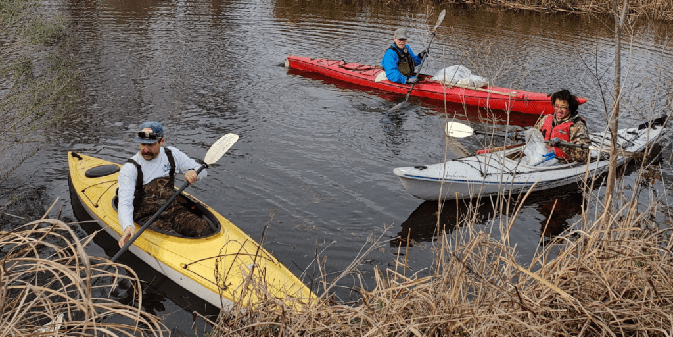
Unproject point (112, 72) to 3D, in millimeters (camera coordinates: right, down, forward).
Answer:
(-4627, -1985, 10242)

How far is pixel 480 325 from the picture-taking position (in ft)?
8.70

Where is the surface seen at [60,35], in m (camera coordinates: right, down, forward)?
(-6.30, -3.03, 11.33)

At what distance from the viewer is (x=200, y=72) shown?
35.0 ft

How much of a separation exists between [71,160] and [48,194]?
1.63ft

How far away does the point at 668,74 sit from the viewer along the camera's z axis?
11.0m

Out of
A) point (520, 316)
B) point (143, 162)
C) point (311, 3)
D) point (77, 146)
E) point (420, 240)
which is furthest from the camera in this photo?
point (311, 3)

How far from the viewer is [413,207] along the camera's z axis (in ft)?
19.9

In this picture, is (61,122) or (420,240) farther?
(61,122)

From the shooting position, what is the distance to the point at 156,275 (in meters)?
4.57

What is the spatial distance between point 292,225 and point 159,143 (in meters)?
1.77

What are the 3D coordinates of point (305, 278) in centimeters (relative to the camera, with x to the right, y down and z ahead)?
(-29, 105, 473)

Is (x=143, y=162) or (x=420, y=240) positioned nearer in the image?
(x=143, y=162)

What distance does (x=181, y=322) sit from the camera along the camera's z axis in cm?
411

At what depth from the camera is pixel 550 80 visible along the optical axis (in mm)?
10727

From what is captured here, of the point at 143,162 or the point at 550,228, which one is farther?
the point at 550,228

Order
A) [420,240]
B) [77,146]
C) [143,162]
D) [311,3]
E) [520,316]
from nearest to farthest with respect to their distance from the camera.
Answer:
[520,316], [143,162], [420,240], [77,146], [311,3]

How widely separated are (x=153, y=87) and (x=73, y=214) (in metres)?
4.53

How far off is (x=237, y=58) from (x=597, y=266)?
34.0 feet

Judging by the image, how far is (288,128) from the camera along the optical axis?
8.22 m

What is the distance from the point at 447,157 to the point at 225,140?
11.5 feet

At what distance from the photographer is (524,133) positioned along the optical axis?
6.41 meters

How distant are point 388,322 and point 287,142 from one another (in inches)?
210
